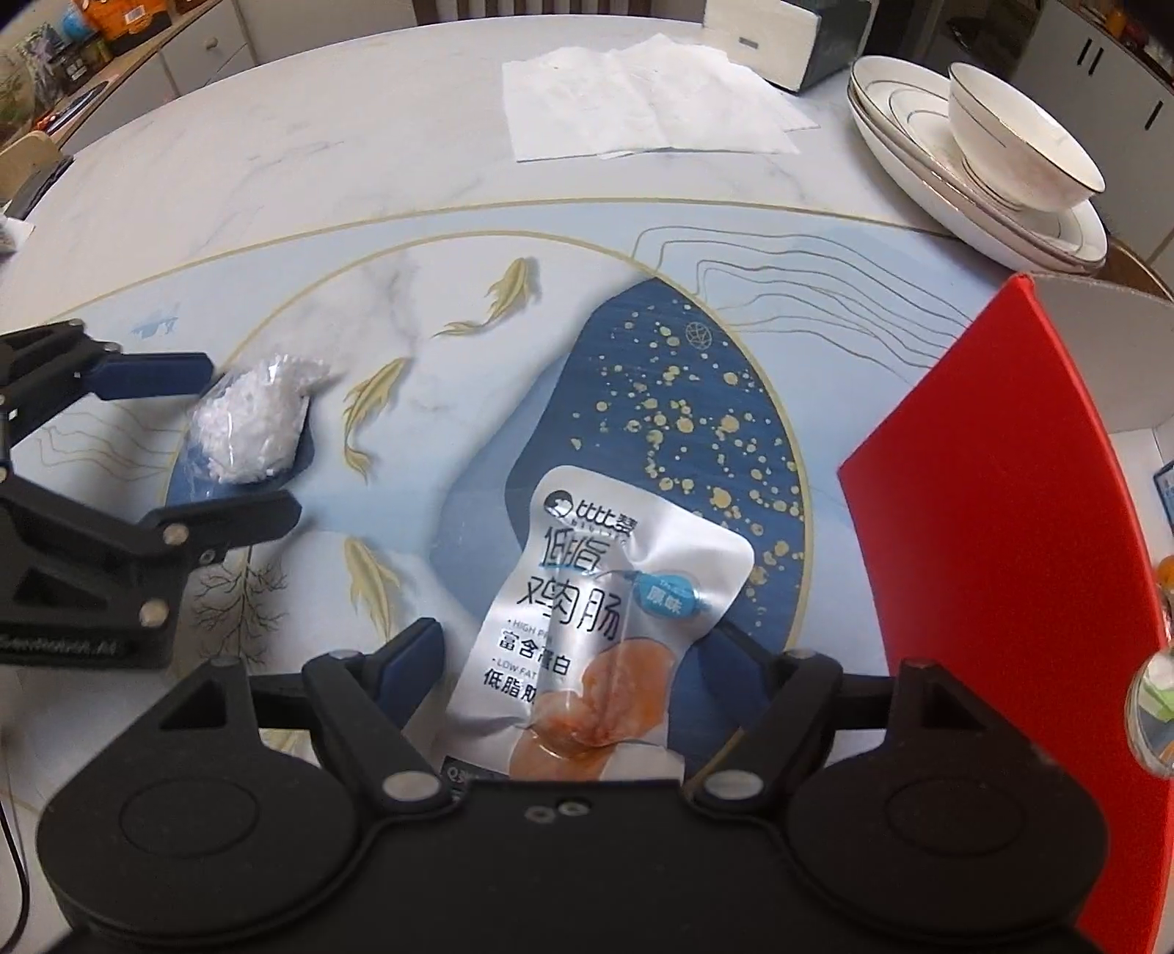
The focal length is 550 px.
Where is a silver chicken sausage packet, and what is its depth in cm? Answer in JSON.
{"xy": [617, 643], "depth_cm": 14.8}
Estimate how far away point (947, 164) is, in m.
0.22
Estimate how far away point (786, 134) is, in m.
0.27
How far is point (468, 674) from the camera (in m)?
0.16
